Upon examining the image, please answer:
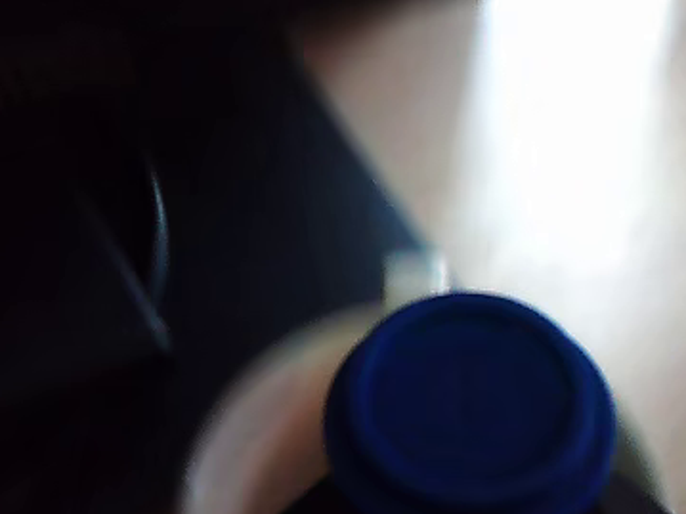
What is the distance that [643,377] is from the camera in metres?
0.246

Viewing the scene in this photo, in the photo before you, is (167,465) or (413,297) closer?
(413,297)

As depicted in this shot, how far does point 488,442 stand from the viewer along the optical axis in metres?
0.090

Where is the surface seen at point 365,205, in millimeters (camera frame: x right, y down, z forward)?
(8, -17, 285)

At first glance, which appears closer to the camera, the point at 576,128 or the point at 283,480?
the point at 283,480

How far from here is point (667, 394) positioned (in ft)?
0.794

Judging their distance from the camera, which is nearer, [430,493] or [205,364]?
[430,493]

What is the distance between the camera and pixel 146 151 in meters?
0.297

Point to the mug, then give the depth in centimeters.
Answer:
[226,455], 16.0 centimeters

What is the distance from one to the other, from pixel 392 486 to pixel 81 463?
0.151 metres

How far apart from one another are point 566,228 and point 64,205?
0.154 meters

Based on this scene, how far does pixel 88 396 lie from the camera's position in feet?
0.734

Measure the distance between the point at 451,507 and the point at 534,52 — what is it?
282 millimetres

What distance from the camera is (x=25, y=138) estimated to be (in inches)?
10.68

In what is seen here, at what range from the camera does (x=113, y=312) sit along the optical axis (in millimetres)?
230

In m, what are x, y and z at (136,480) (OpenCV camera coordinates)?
(-0.051, 0.056, 0.221)

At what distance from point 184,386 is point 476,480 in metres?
0.162

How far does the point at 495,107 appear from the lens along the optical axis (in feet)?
1.048
